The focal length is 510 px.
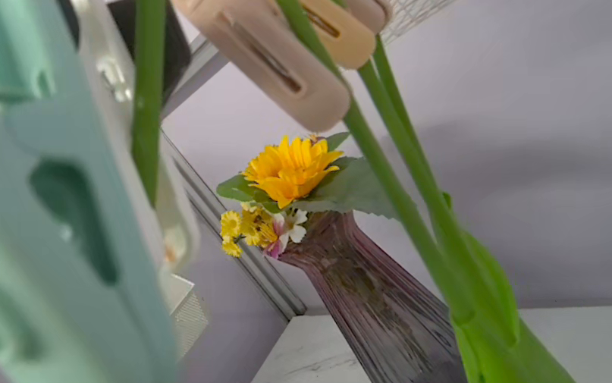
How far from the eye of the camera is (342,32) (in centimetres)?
13.7

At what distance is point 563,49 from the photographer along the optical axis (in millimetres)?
456

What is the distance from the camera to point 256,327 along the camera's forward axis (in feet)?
2.80

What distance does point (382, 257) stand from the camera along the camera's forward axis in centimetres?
50.8

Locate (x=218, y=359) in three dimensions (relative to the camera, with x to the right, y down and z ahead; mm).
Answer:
(-138, 239, 800)

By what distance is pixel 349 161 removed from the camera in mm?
427

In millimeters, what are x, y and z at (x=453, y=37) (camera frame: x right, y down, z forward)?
(114, -123, 487)

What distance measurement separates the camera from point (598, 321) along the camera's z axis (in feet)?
1.77

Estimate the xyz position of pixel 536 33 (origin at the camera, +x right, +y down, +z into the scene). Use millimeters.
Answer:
(161, -113, 457)

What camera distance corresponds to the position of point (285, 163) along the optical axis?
0.46 metres

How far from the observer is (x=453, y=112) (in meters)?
0.53

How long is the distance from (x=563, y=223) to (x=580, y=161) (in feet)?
0.22

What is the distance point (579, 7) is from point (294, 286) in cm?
52.5

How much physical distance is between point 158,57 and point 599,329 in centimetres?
53.2

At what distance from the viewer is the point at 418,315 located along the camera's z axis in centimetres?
51.2

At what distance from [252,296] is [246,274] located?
0.03 meters

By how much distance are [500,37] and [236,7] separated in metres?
0.39
